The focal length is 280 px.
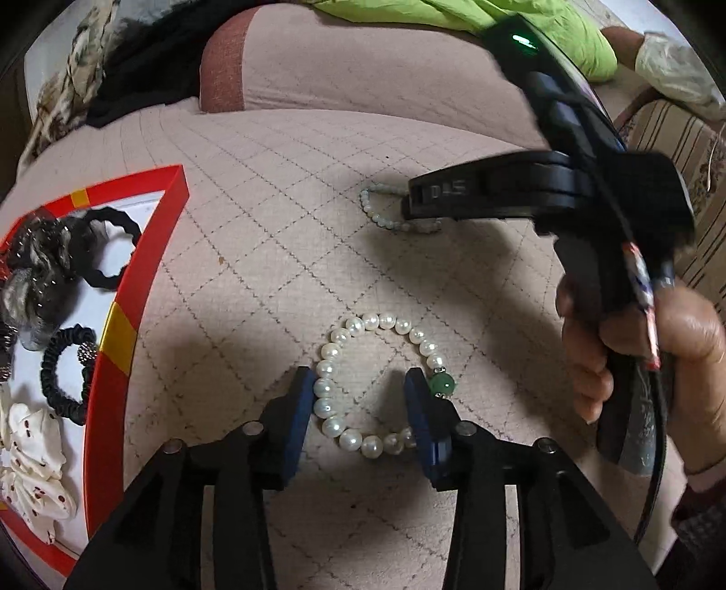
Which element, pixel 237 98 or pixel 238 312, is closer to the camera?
pixel 238 312

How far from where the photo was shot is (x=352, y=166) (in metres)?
0.225

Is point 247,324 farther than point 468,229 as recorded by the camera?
No

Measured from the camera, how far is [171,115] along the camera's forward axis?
0.299 metres

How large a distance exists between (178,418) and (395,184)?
0.224 m

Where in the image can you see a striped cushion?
(699,191)

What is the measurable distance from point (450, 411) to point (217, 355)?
10.5 cm

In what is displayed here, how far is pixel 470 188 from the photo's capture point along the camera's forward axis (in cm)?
9.1

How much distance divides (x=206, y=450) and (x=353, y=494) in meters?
0.061

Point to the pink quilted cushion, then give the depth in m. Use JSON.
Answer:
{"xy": [282, 236], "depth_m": 0.167}

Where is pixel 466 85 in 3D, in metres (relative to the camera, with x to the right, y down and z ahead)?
(0.172, -0.361, 0.328)

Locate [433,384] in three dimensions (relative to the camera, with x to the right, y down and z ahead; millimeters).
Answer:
(34, 36, 124)

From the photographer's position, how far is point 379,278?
16.0 centimetres

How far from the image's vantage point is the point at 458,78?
0.321 meters

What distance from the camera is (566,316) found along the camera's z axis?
4.01 inches

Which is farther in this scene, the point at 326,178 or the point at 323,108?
the point at 323,108

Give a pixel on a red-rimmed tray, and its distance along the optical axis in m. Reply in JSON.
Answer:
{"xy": [135, 282], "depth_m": 0.110}

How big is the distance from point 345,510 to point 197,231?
0.596ft

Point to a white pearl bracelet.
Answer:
(363, 386)

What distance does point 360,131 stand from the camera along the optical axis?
10.90 inches

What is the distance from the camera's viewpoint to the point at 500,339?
0.488 ft
